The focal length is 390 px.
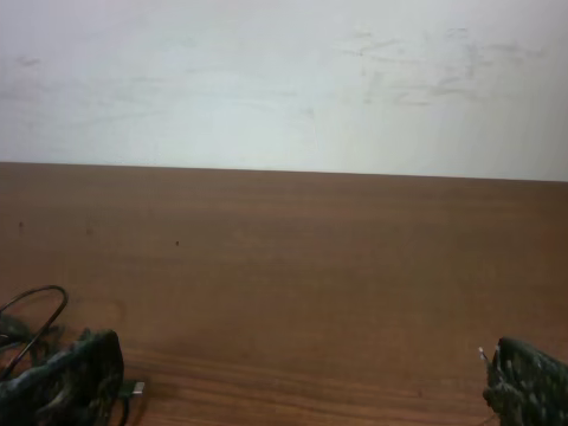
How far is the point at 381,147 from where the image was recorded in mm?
594

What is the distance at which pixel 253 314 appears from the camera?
1.159ft

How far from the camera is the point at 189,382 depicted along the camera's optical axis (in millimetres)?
295

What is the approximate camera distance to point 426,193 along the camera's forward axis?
0.55 metres

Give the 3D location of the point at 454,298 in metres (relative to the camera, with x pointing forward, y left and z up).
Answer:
(0.353, -0.163, -0.081)

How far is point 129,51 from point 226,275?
0.41 meters

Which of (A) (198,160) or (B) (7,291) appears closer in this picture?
(B) (7,291)

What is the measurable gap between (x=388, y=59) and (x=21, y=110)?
0.62 metres

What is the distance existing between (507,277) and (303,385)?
24.0 cm

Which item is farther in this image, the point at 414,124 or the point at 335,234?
the point at 414,124

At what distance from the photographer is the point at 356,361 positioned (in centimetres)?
30.0

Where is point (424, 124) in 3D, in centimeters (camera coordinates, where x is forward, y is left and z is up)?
(56.5, -21.2, 13.3)

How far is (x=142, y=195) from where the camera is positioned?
22.88 inches

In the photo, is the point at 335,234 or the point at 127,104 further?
the point at 127,104

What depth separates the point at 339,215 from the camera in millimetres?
502

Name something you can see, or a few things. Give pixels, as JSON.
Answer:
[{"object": "cables", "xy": [6, 326]}]

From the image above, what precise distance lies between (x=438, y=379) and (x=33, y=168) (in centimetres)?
72.2

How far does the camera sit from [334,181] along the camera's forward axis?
597 mm
